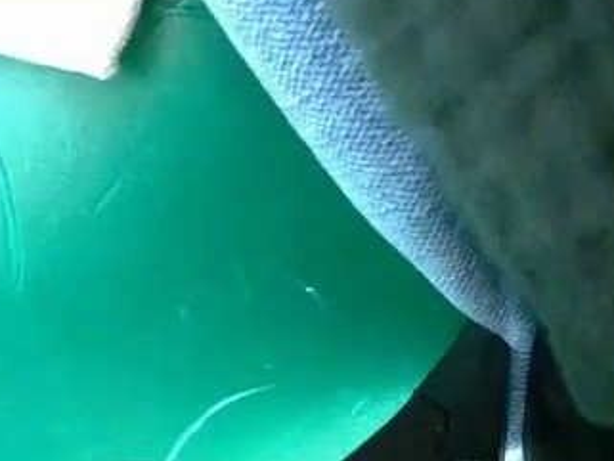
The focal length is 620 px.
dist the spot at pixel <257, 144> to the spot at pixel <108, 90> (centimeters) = 2
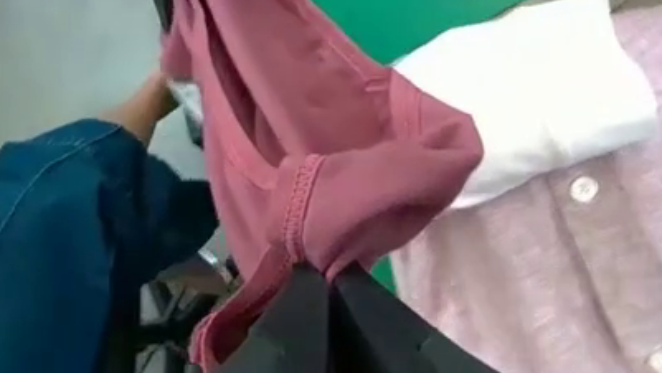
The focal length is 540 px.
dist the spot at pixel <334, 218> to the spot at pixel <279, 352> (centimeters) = 4
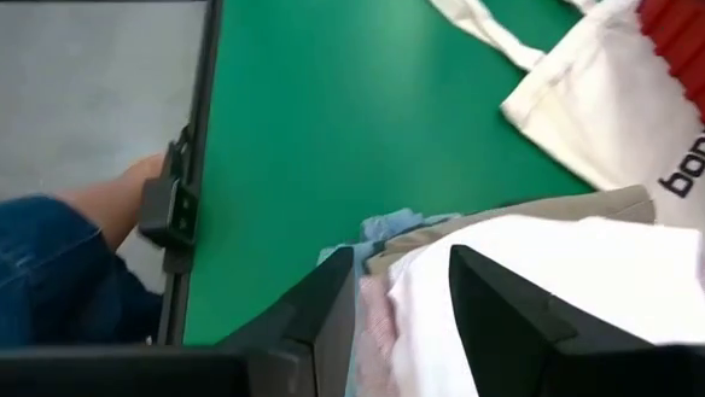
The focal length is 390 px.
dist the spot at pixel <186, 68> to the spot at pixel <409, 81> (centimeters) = 133
